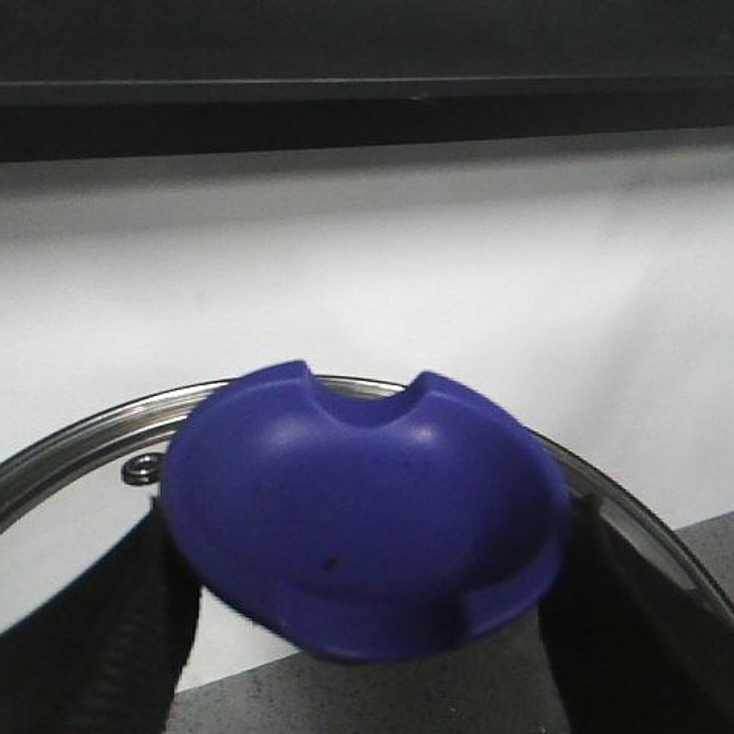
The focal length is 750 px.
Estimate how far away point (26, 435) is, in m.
0.306
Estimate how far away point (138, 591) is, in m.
0.083
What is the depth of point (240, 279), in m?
0.319
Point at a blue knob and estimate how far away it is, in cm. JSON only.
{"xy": [383, 528], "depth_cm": 11.6}
